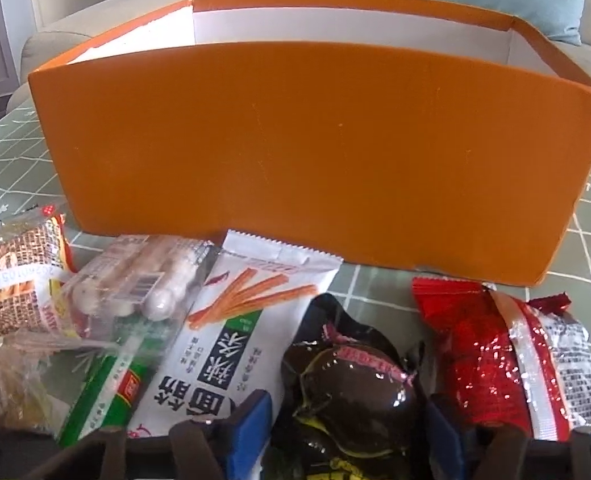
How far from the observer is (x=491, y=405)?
133mm

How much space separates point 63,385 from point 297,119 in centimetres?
16.3

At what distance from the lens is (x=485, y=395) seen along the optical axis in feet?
0.448

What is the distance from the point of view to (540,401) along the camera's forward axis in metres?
0.130

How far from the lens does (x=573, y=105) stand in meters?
0.139

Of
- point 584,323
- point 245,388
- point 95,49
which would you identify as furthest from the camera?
point 95,49

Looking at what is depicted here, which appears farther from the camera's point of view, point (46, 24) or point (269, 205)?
point (46, 24)

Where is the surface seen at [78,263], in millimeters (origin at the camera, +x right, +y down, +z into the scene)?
(-136, 10, 242)

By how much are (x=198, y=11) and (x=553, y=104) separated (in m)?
0.325

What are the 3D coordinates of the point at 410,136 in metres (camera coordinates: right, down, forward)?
(0.046, -0.044, 0.169)

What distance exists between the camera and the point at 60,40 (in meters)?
0.674

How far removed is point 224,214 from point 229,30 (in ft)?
0.743

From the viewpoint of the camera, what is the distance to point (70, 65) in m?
0.182

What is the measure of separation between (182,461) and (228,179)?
0.502 ft

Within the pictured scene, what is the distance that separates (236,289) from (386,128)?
99mm

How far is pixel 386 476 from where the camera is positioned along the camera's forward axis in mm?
106

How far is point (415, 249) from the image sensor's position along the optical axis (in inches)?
8.18

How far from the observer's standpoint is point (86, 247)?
0.253 metres

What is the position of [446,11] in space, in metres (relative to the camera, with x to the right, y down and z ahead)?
(0.116, -0.195, 0.301)

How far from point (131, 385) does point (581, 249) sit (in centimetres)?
26.5

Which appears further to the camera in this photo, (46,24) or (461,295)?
(46,24)

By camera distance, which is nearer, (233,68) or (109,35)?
(233,68)

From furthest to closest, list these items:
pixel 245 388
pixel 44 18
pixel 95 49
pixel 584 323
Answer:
pixel 44 18, pixel 95 49, pixel 584 323, pixel 245 388
